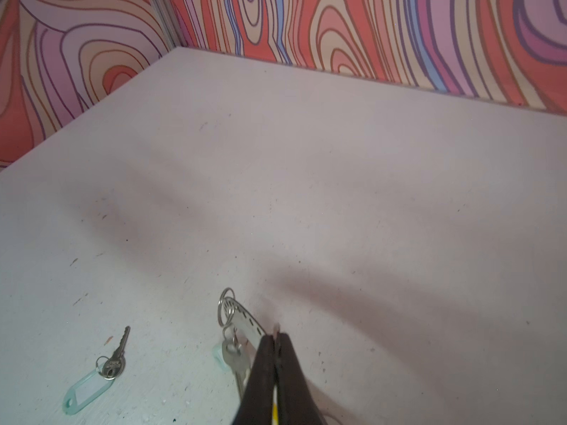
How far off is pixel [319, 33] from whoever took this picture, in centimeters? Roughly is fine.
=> ~44 cm
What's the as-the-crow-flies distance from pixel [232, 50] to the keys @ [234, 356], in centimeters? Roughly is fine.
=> ~62 cm
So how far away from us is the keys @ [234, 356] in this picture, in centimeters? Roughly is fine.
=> ~20 cm
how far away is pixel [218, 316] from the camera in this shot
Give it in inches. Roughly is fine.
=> ~9 in
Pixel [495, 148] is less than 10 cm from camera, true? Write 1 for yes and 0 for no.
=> 0
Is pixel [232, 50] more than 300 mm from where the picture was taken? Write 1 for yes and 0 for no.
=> 1
